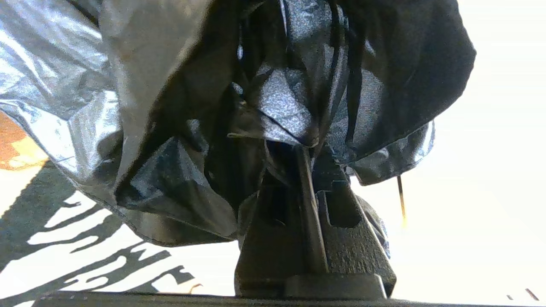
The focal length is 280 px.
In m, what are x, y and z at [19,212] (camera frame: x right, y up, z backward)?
(-0.605, -0.136, -0.648)

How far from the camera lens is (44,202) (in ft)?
2.124

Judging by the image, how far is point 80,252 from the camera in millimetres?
748

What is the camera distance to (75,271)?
78.2 centimetres

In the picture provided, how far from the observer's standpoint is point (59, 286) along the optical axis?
31.49 inches

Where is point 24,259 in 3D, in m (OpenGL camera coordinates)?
(-0.662, -0.278, -0.726)

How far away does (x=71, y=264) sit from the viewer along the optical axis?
0.763 meters

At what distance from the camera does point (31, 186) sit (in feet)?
2.035

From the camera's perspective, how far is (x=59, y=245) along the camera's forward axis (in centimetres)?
72.0

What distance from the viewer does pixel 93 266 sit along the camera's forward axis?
78.7cm

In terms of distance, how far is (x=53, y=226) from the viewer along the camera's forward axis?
0.687 metres

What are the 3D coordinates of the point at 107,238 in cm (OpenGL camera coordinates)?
(-45.2, -22.7, -74.1)
